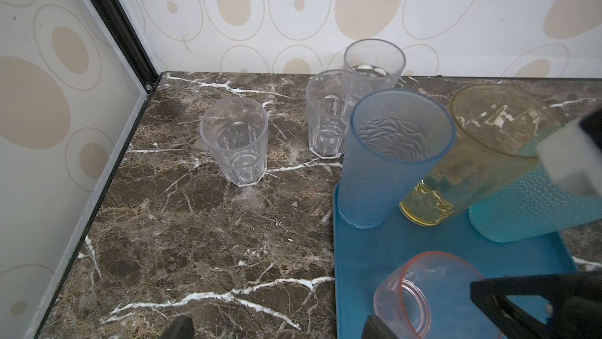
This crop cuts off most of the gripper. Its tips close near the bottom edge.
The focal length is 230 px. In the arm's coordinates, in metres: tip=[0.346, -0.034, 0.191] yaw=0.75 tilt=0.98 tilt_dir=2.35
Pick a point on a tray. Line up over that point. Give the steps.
Tray: pixel (372, 251)
Where the gripper would land: (281, 337)
Error right in the picture ≈ 0.116 m
Error up in the picture ≈ 0.088 m
Picture right, in the arm's axes = (cos(yaw), sin(yaw)) = (cos(0.75), sin(0.75)) = (0.732, 0.682)
Picture up, in the arm's axes = (-sin(yaw), cos(yaw)) = (-0.682, 0.732)
Move = error right * picture right + error up * picture up = 0.116 * (0.732, 0.682) + 0.088 * (-0.682, 0.732) = (0.025, 0.144) m
New position = tip + move = (0.346, -0.034) + (0.025, 0.144) = (0.371, 0.110) m
Length of the move = sqrt(0.025^2 + 0.144^2) = 0.146 m
Lined up before moving (within 0.02 m)? 0.146 >= 0.02, so no
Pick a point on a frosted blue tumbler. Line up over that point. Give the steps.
Frosted blue tumbler: pixel (401, 130)
Where the gripper would land: (281, 337)
Error right in the picture ≈ 0.122 m
Error up in the picture ≈ 0.164 m
Picture right, in the arm's axes = (cos(yaw), sin(yaw)) = (cos(0.75), sin(0.75)) = (0.732, 0.682)
Picture up, in the arm's axes = (-sin(yaw), cos(yaw)) = (-0.682, 0.732)
Move = error right * picture right + error up * picture up = 0.122 * (0.732, 0.682) + 0.164 * (-0.682, 0.732) = (-0.023, 0.203) m
New position = tip + move = (0.346, -0.034) + (-0.023, 0.203) = (0.323, 0.169) m
Length of the move = sqrt((-0.023)^2 + 0.203^2) = 0.204 m
Lined up before moving (within 0.02 m)? 0.204 >= 0.02, so no
